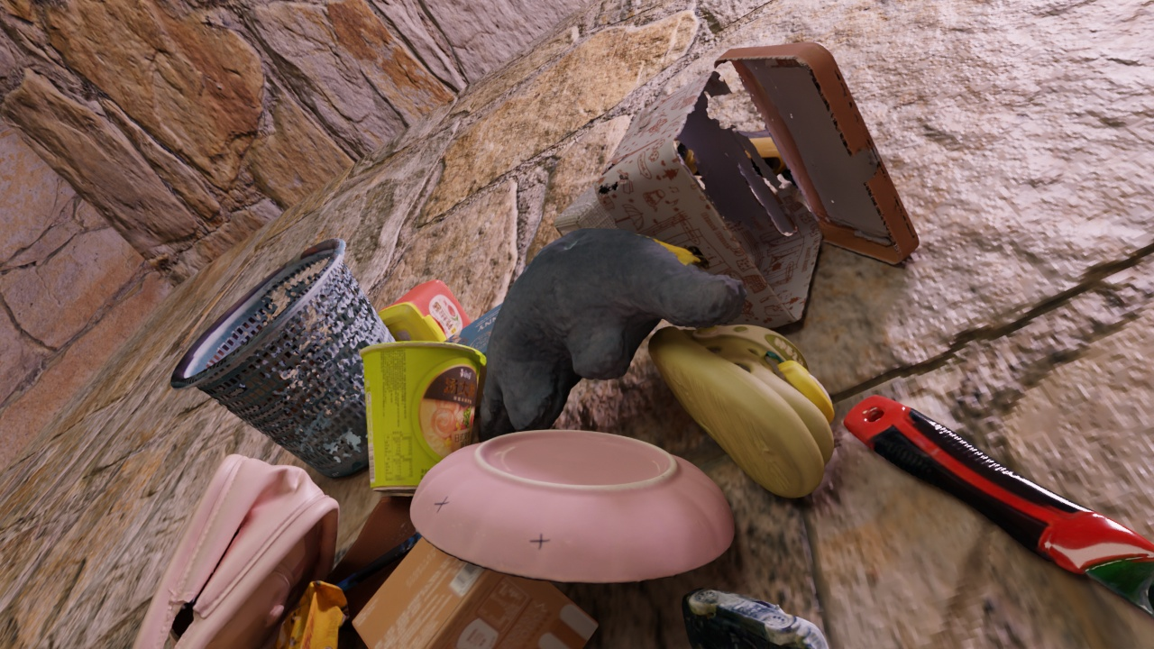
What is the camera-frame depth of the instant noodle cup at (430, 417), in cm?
72.6
